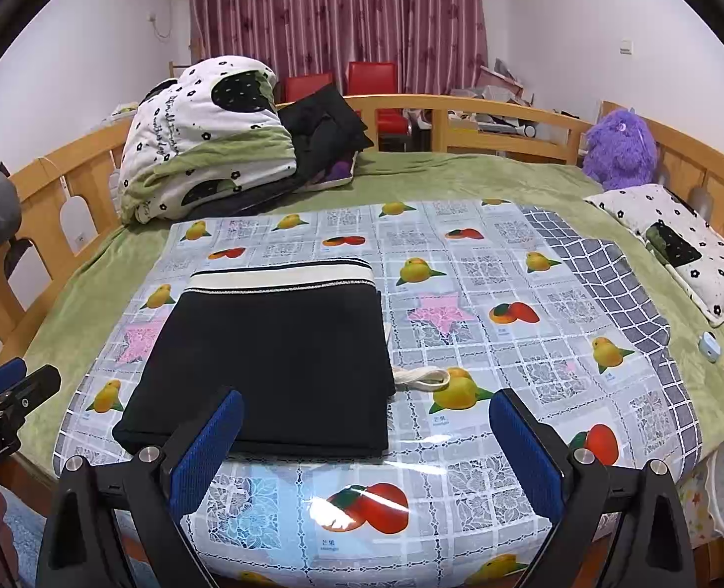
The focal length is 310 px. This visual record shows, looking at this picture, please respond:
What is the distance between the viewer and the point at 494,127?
1.782m

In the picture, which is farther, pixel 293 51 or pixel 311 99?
pixel 293 51

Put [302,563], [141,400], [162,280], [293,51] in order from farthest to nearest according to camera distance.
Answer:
1. [293,51]
2. [162,280]
3. [141,400]
4. [302,563]

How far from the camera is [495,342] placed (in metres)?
0.380

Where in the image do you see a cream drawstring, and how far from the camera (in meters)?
[422, 378], 0.339 meters

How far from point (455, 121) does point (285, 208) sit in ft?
4.631

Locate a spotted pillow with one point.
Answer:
(678, 244)

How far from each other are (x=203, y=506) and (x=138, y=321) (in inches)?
14.90

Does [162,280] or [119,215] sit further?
[119,215]

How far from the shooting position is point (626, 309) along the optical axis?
1.290 ft

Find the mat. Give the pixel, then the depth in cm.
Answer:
(510, 283), 47.8 cm

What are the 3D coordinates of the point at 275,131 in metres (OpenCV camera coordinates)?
(-0.234, -0.439, 0.720)

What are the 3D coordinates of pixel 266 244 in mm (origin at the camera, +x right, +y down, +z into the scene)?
(-198, -104, 610)

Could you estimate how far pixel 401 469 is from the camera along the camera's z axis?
260 mm

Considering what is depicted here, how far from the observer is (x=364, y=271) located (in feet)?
1.332

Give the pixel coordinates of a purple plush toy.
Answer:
(619, 144)

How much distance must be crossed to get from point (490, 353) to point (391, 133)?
1.757 m

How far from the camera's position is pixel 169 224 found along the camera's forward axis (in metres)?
0.795

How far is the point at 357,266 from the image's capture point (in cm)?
41.1

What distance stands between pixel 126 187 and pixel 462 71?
8.224 ft

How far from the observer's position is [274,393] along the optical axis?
295 millimetres
